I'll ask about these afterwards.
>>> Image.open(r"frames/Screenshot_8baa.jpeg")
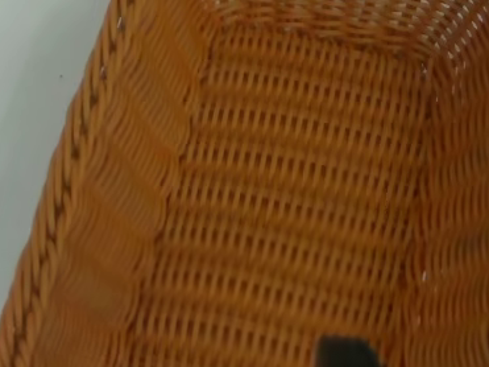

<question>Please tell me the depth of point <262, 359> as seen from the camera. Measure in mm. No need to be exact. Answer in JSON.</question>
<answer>{"value_mm": 422}</answer>
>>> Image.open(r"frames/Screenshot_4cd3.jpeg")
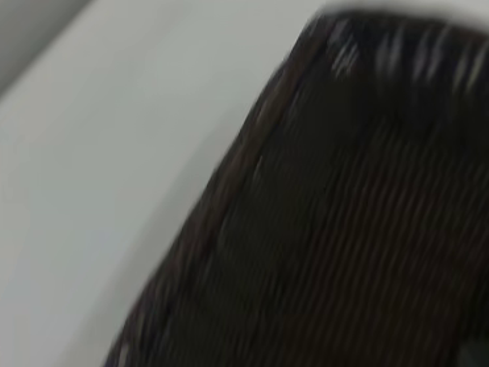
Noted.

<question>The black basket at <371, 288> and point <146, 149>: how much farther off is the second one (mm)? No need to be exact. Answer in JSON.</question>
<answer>{"value_mm": 109}</answer>
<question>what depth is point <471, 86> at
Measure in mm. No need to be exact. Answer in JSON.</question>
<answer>{"value_mm": 555}</answer>
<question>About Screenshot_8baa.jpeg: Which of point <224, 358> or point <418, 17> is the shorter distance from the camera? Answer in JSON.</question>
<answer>{"value": "point <224, 358>"}</answer>
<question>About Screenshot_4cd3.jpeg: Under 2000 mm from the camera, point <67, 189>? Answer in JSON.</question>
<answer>{"value": true}</answer>
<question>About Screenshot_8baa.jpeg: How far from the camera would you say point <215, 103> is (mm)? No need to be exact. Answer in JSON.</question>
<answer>{"value_mm": 484}</answer>
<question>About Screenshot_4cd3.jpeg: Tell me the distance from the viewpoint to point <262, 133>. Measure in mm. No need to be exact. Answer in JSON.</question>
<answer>{"value_mm": 533}</answer>
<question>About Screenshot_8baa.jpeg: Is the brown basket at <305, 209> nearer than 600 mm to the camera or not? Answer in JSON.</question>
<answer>{"value": true}</answer>
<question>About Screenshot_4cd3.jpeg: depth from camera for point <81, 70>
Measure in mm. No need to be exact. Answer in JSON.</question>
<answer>{"value_mm": 718}</answer>
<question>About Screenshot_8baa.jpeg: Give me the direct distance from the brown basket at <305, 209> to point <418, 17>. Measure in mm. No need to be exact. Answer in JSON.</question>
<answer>{"value_mm": 135}</answer>
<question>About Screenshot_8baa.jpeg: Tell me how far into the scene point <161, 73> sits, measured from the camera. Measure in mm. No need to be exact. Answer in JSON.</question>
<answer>{"value_mm": 449}</answer>
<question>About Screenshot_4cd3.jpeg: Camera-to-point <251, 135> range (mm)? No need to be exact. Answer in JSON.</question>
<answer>{"value_mm": 533}</answer>
